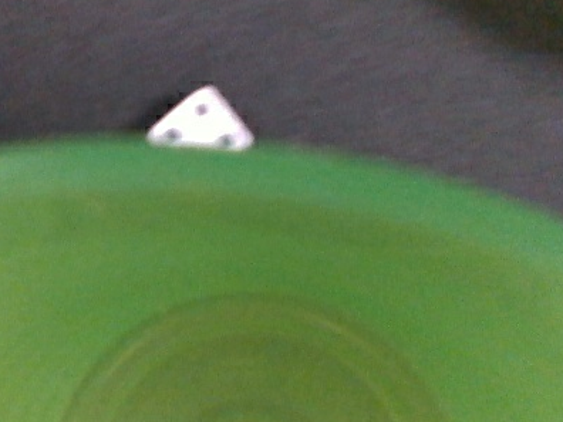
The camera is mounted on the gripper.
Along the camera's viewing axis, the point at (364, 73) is 8 in out.
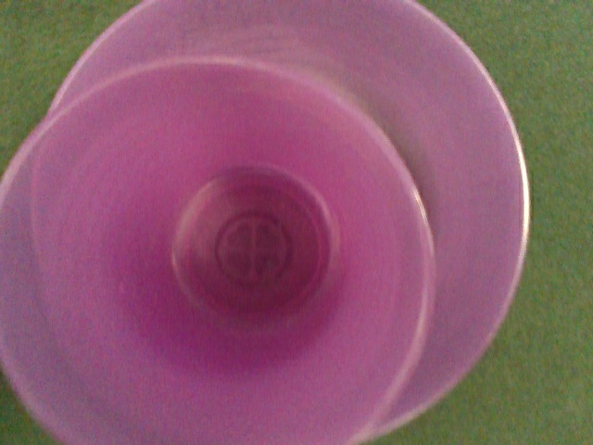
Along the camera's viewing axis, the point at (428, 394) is 5 in out.
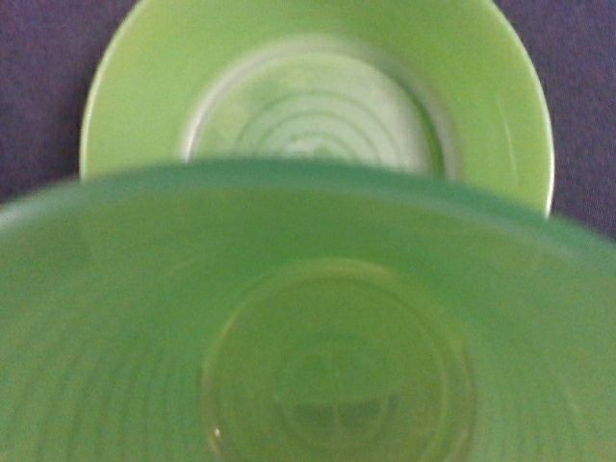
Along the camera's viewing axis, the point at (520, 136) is 7 in out.
